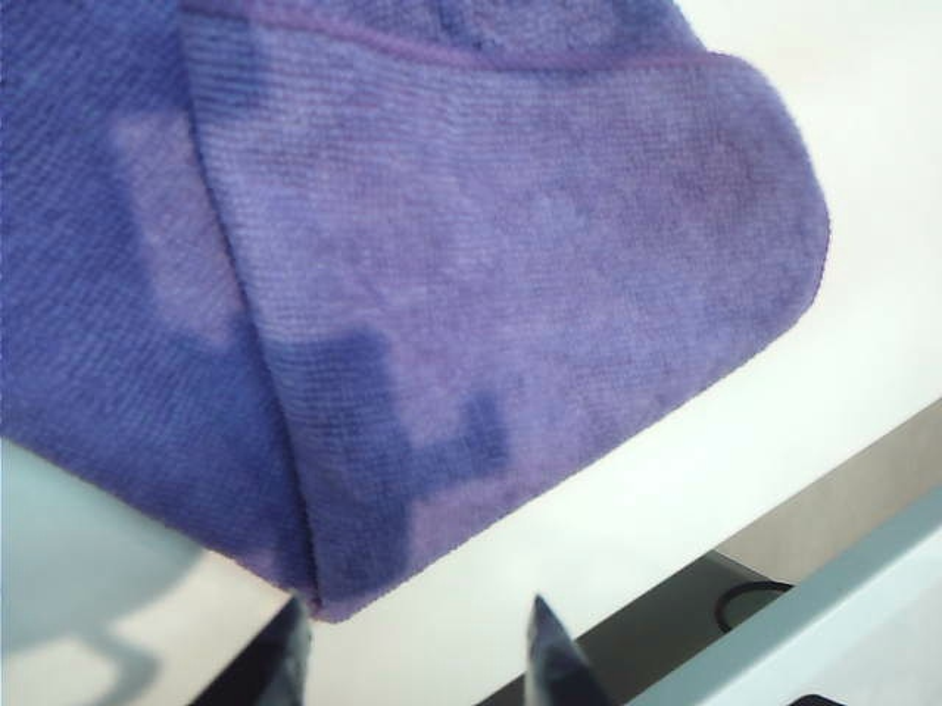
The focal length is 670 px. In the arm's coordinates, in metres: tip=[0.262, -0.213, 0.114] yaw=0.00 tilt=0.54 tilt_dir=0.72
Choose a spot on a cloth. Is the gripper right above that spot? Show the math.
Cloth: at (440, 296)
Going straight down, the gripper lands at: (330, 483)
Offset right in the picture ≈ 0.028 m
Offset up in the picture ≈ 0.041 m
Picture right, in the arm's axes = (cos(yaw), sin(yaw)) = (cos(0.00), sin(0.00)) = (1.000, 0.000)
Picture up, in the arm's axes = (-sin(yaw), cos(yaw)) = (0.000, 1.000)
Move = offset right * picture right + offset up * picture up = 0.028 * (1.000, 0.000) + 0.041 * (0.000, 1.000) = (0.028, 0.041) m
Target = tip + move = (0.262, -0.213) + (0.028, 0.041) = (0.290, -0.172) m
Distance to move = sqrt(0.028^2 + 0.041^2) = 0.050 m
Lined up (within 0.02 m)? 0.050 >= 0.02, so no
